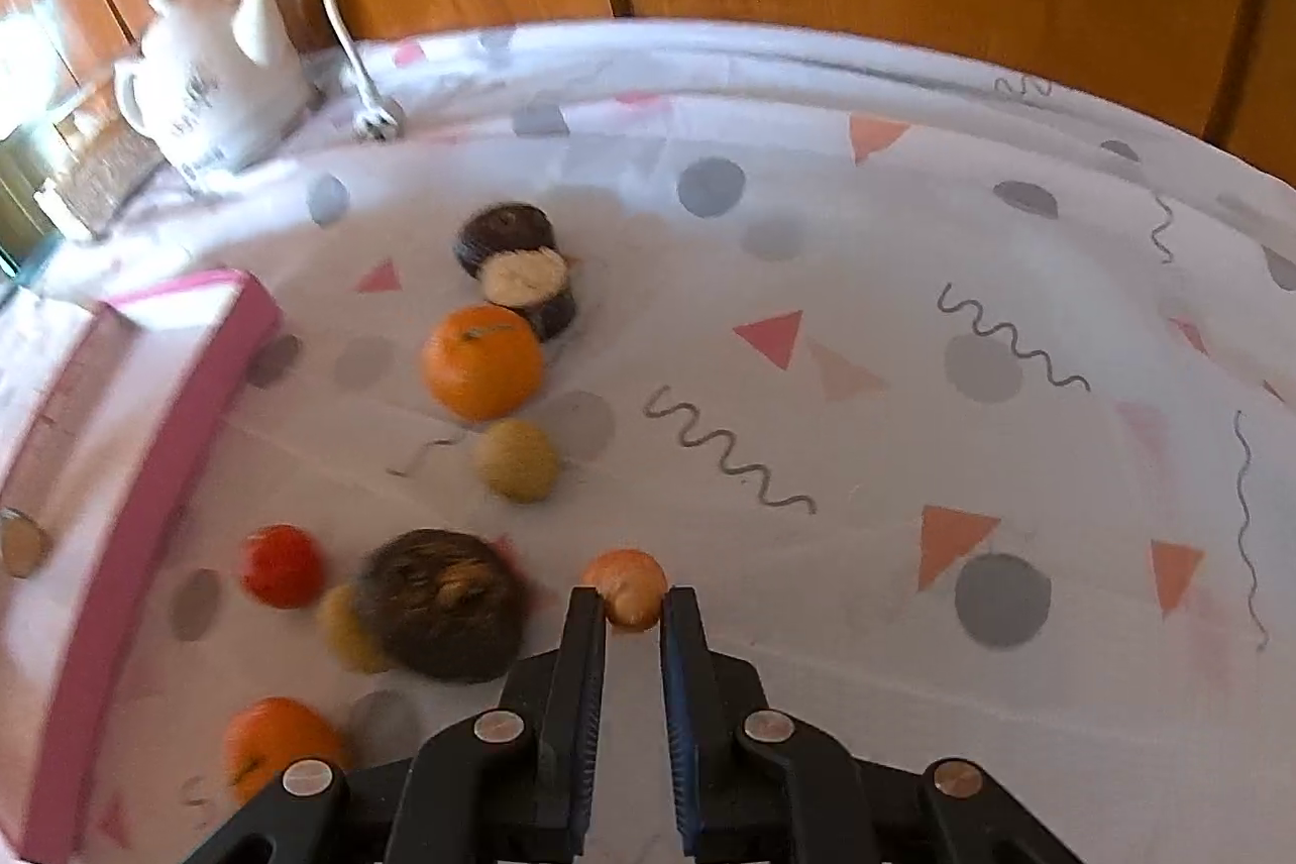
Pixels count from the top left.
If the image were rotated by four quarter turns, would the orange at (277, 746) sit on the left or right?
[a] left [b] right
a
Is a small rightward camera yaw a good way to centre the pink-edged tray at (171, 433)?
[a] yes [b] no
b
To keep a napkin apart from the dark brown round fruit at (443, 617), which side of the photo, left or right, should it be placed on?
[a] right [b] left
a
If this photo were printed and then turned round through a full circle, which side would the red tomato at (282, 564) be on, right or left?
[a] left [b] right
a
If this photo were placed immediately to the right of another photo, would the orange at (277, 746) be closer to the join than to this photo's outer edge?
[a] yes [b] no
a
